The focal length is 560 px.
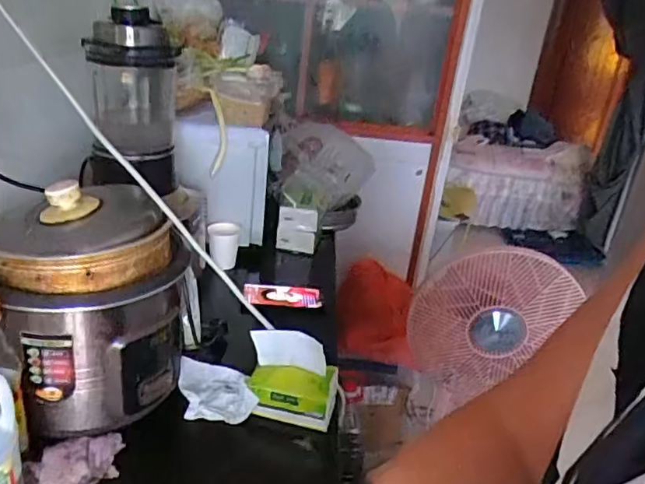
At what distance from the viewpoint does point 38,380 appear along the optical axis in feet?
2.010

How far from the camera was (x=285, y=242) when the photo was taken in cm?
124.1

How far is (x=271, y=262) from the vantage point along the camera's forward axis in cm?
125.0

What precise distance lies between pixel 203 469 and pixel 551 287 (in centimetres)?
73.3

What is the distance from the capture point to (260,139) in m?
1.083

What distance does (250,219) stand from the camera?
1147mm

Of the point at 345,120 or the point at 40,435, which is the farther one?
the point at 345,120

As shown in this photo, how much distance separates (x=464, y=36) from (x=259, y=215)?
0.671 m

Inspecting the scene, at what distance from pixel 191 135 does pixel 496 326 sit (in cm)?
72.2

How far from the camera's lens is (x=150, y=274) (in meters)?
0.658

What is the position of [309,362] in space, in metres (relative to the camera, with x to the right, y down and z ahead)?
(-0.019, 0.167, 0.772)

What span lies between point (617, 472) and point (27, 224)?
64.3 centimetres

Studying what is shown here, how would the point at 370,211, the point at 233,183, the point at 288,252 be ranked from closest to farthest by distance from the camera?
the point at 233,183 → the point at 288,252 → the point at 370,211

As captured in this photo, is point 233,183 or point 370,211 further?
point 370,211

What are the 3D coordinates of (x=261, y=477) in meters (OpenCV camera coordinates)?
(-0.085, 0.326, 0.766)

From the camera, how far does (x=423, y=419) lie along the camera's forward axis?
1.848 metres

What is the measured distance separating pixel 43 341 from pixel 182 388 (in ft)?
0.791

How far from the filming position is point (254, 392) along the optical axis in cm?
75.8

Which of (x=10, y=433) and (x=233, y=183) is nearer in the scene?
(x=10, y=433)

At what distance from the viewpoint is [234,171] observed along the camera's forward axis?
110.5 centimetres

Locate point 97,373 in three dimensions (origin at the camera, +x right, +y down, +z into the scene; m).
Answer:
(-0.263, 0.153, 0.633)

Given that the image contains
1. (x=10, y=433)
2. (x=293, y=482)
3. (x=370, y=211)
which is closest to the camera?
(x=10, y=433)

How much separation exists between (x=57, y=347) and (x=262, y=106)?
0.643 m
